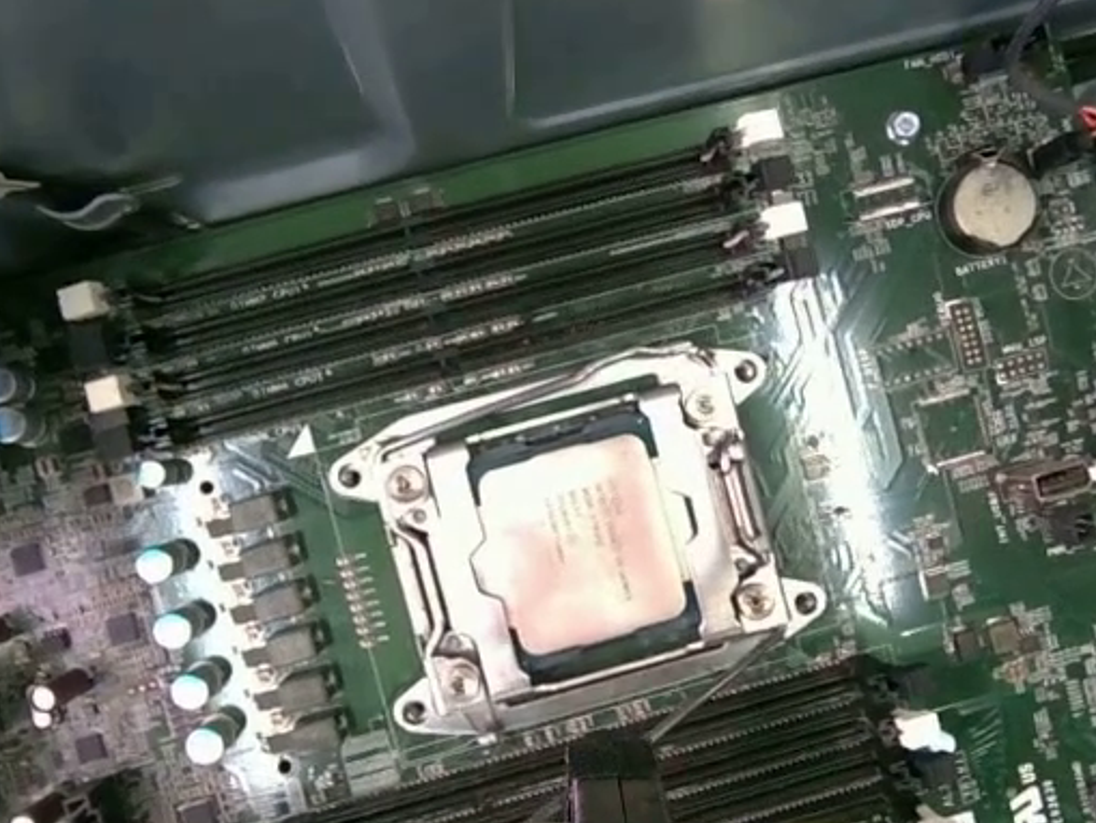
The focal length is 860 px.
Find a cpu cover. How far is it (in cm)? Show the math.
Pixel: (722, 509)
Edges: (402, 591), (754, 488)
Apparent size = sqrt((754 - 402)^2 + (591 - 488)^2) = 367 px
Real size ≈ 8.2 cm
Distance from the camera = focal length * real size / apparent size = 860 * 8.2 / 367 = 19.2 cm
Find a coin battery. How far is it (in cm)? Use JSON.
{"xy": [987, 203], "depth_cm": 19.7}
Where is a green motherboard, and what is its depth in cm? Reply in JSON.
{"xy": [954, 526], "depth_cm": 20.3}
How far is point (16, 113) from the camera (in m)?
0.133
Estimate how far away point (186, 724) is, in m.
0.192
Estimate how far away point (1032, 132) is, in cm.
20.4
